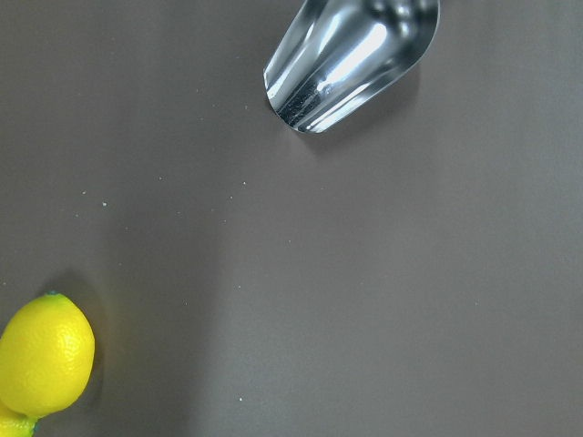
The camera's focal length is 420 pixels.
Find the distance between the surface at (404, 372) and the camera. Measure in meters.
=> 0.354
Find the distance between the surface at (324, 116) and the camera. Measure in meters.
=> 0.339
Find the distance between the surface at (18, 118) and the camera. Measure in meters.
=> 0.353
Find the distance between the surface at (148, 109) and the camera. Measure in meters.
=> 0.353
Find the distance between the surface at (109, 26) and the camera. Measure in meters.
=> 0.354
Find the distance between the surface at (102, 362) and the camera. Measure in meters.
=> 0.353
